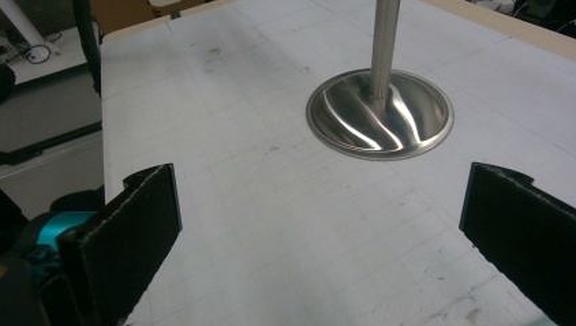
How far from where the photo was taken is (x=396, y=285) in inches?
7.59

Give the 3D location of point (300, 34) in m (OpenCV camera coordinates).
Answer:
(0.020, -0.194, 0.446)

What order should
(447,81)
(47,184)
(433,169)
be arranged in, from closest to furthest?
(433,169)
(447,81)
(47,184)

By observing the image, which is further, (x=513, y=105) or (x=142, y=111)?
(x=142, y=111)

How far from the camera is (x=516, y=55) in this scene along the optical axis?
1.132ft

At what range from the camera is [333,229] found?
0.225m

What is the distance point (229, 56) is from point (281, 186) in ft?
0.838

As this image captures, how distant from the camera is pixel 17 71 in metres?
1.780

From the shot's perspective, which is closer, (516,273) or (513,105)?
(516,273)

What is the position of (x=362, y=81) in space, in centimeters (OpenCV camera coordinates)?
(8.5, -9.4, 33.9)

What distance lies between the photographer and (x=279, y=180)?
0.264m

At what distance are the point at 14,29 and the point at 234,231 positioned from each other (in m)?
2.549

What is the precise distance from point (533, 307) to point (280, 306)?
152mm

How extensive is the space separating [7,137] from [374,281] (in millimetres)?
1934

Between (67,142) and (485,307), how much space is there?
166.2 centimetres

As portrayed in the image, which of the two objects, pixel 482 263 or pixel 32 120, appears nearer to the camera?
pixel 482 263

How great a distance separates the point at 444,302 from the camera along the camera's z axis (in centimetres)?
18.3

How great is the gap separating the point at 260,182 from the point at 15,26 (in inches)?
96.90

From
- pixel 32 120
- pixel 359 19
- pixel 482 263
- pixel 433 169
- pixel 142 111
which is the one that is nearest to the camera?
pixel 482 263

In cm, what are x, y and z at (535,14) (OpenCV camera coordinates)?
(106.6, -64.1, 126.7)

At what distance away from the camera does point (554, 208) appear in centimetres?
6.4

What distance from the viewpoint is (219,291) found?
0.673ft

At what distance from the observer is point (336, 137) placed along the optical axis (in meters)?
0.285
